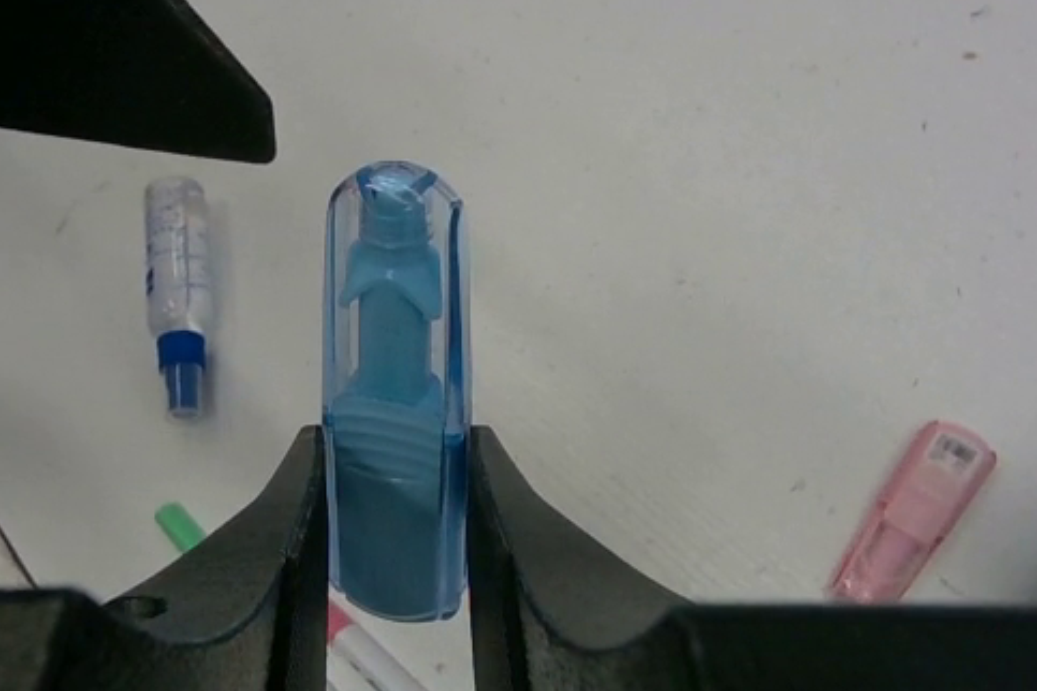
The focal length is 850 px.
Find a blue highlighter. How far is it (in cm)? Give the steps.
Location: (398, 378)
Edges: (325, 391), (466, 391)
Span in pixels = 466 - 325 = 141 px
True span ~ 2.2 cm
Depth = focal length * true span / span in pixels = 850 * 2.2 / 141 = 13.3 cm
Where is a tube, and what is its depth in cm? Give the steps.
Location: (177, 288)
Edges: (149, 299), (211, 297)
Span in pixels = sqrt((211 - 149)**2 + (299 - 297)**2) = 62 px
True span ~ 3.0 cm
Depth = focal length * true span / span in pixels = 850 * 3.0 / 62 = 41.1 cm
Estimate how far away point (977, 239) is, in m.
0.361
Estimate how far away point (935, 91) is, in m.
0.395
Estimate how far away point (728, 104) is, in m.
0.416
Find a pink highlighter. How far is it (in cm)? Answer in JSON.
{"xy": [913, 511], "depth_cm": 31.6}
